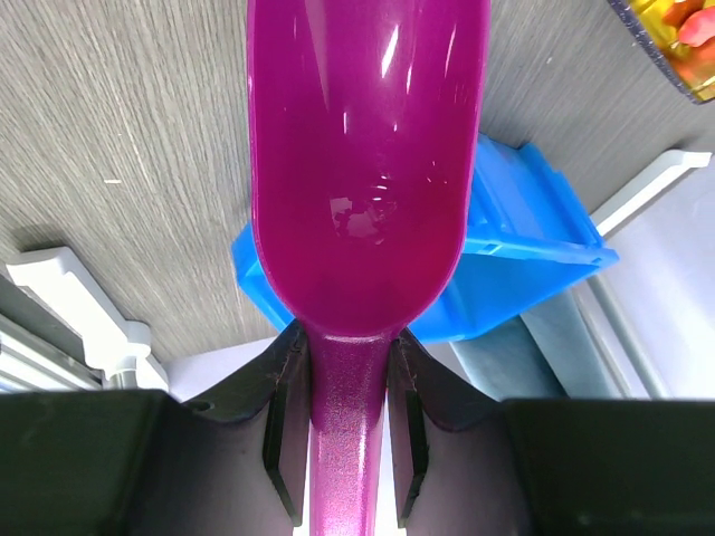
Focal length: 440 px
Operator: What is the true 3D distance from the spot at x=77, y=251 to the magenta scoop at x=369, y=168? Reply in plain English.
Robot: Close to 10.8in.
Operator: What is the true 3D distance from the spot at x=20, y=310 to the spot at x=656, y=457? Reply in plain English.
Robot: Close to 18.5in.
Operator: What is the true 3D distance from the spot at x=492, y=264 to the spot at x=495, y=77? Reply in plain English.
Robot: Close to 7.0in.
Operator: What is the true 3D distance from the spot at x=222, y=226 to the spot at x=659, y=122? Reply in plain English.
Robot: Close to 15.5in.
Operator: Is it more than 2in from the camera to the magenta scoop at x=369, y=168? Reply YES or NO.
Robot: YES
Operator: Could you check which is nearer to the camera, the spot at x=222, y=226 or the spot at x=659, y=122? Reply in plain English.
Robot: The spot at x=222, y=226, it seems.
